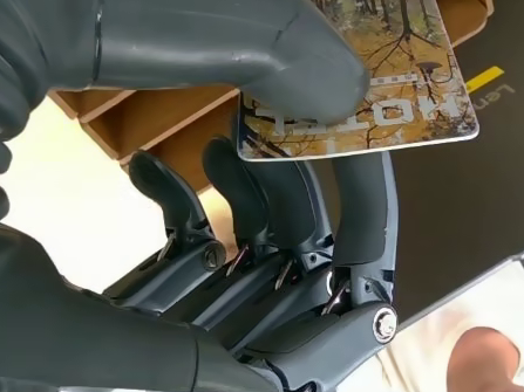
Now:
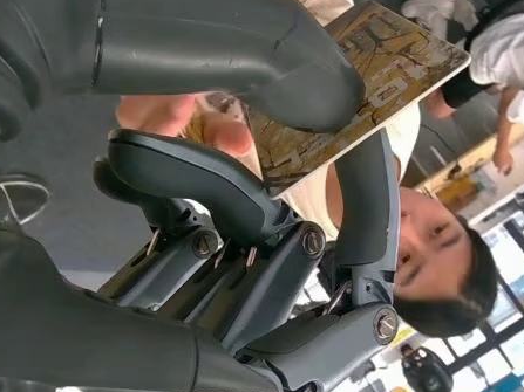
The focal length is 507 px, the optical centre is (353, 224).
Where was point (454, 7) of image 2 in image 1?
out of view
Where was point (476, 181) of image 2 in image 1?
out of view
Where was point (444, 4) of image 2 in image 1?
out of view
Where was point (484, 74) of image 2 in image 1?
out of view
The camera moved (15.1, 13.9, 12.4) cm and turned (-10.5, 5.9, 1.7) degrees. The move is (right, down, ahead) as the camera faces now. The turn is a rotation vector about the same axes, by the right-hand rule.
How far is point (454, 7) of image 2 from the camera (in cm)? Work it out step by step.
Match in image 1: out of view, so can't triangulate
Estimated depth ~ 224.2 cm
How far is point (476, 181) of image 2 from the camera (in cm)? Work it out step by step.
Match in image 1: out of view, so can't triangulate
Estimated depth ~ 282.9 cm
